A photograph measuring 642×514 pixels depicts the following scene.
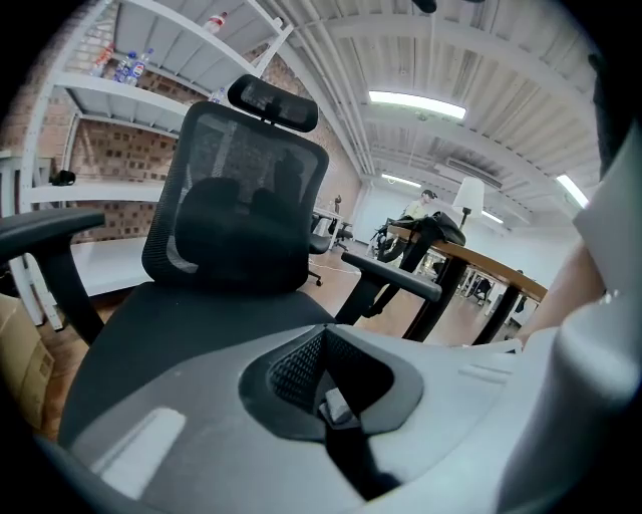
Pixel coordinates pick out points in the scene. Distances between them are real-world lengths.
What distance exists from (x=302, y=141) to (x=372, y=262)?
513 mm

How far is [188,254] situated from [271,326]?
0.901 ft

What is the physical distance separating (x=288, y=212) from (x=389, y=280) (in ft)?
1.13

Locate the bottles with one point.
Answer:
(119, 66)

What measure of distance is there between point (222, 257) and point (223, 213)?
0.12 metres

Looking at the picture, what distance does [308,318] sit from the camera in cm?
36.2

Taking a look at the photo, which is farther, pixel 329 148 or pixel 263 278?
pixel 329 148

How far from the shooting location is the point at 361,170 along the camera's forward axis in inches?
182.56

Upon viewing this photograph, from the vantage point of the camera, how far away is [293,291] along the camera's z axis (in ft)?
1.63

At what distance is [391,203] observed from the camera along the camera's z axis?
15.081 ft

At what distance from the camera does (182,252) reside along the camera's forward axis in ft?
0.98

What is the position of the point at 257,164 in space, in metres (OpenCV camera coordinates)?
(-0.195, -0.273, 0.404)

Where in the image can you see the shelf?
[159, 97]

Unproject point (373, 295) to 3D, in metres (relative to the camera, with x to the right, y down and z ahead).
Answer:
(0.123, 0.099, 0.340)

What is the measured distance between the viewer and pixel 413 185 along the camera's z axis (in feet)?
12.94

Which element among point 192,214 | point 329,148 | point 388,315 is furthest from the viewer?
point 329,148

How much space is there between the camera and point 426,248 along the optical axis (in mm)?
352

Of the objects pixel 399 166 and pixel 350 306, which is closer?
pixel 350 306

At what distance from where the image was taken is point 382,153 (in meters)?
3.45
